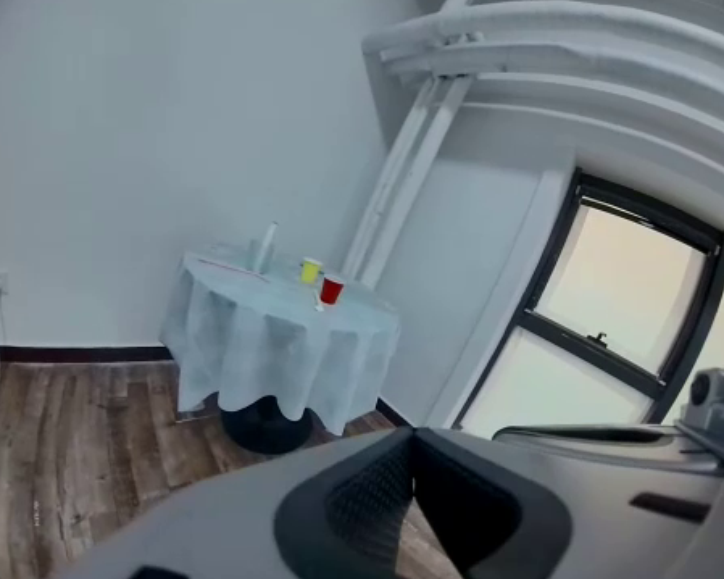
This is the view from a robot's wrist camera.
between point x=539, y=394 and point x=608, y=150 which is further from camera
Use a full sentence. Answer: Given point x=539, y=394 and point x=608, y=150, the farther one from the lens is point x=539, y=394.
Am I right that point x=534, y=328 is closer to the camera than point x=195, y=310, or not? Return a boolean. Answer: False
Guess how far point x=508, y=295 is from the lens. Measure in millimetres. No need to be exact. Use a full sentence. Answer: Point x=508, y=295 sits 954 millimetres from the camera.
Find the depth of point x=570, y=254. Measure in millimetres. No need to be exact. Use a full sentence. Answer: The estimated depth of point x=570, y=254 from the camera is 1026 millimetres.
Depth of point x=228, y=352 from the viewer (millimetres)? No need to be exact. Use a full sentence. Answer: From the look of it, point x=228, y=352 is 538 millimetres from the camera.
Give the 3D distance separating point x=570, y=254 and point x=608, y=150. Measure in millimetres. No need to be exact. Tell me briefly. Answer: Straight-line distance, point x=570, y=254 to point x=608, y=150: 568 millimetres.
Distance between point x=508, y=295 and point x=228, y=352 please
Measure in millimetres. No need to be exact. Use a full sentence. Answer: Point x=508, y=295 and point x=228, y=352 sit about 1055 millimetres from each other.
